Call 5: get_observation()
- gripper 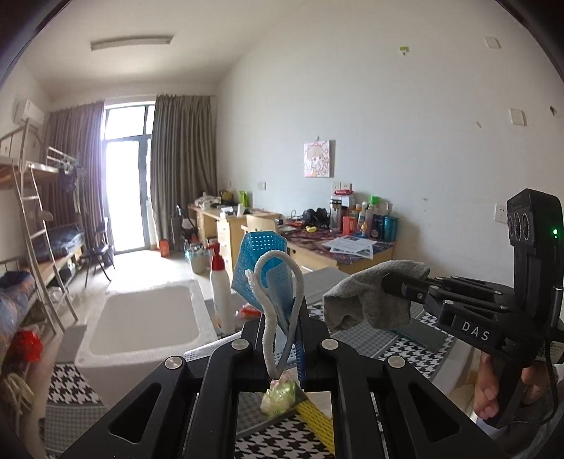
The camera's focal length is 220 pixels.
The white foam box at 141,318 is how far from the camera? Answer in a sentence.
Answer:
It's about 28.0 cm away.
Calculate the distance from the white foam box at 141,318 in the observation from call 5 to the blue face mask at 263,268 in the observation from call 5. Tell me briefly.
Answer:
31.2 cm or so.
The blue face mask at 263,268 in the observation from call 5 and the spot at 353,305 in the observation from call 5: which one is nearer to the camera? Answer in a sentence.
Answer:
The blue face mask at 263,268 in the observation from call 5 is in front.
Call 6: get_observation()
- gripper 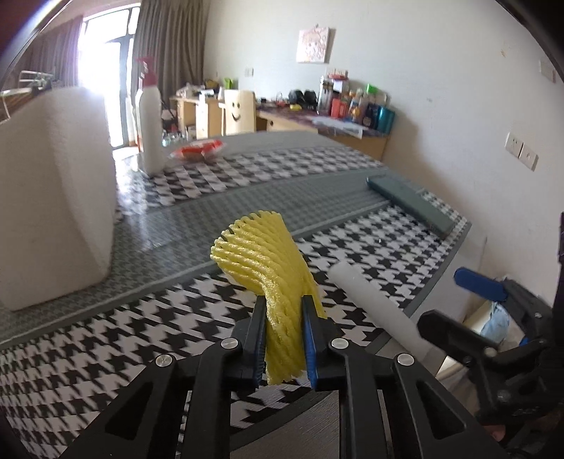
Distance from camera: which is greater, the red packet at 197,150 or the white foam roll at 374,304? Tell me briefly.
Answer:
the red packet
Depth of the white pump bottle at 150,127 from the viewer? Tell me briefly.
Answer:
Maybe 23.8 cm.
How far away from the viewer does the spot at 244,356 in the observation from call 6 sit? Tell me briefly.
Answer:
Roughly 7.5 cm from the viewpoint.
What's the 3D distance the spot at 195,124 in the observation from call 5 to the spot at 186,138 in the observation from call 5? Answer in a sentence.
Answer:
That's roughly 30.7 cm.
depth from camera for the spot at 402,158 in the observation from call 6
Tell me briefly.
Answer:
96.1 cm or so.
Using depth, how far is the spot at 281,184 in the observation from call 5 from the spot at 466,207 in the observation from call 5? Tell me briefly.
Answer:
164.8 cm or so.
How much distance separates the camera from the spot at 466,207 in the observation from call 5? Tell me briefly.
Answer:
Maybe 82.1 cm.
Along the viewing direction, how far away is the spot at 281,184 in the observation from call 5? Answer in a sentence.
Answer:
It's roughly 209.3 cm from the lens.
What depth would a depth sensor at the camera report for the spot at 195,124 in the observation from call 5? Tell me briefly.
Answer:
315.5 cm.
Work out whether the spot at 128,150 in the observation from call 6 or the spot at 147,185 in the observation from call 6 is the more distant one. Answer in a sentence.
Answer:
I'd go with the spot at 128,150 in the observation from call 6.
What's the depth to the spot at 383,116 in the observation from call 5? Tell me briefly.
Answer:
Approximately 109.9 cm.
